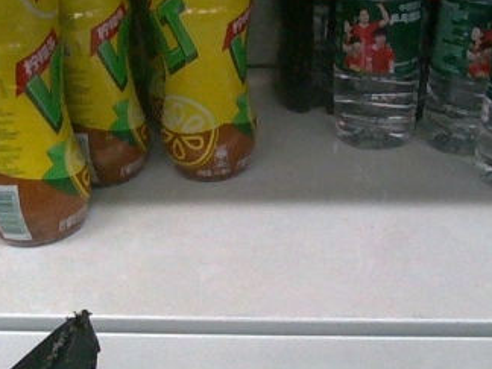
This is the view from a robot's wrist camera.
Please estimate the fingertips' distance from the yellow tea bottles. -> About 26.5 centimeters from the yellow tea bottles.
